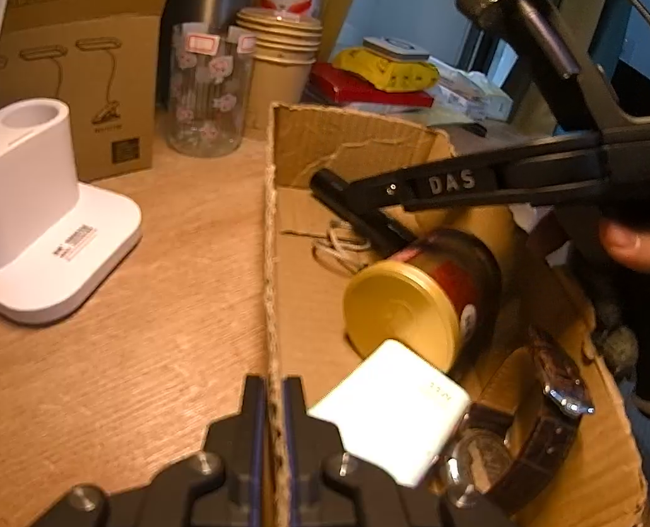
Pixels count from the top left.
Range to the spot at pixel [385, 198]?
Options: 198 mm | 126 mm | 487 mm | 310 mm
198 mm

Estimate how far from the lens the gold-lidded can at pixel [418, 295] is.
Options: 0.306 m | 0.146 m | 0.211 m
0.146 m

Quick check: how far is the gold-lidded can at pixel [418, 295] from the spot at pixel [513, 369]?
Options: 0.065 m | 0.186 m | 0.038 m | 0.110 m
0.065 m

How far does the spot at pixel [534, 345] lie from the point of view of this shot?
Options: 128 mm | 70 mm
128 mm

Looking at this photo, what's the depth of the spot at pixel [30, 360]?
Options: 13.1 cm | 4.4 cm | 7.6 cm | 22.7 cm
13.1 cm

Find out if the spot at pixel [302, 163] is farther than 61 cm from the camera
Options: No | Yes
No

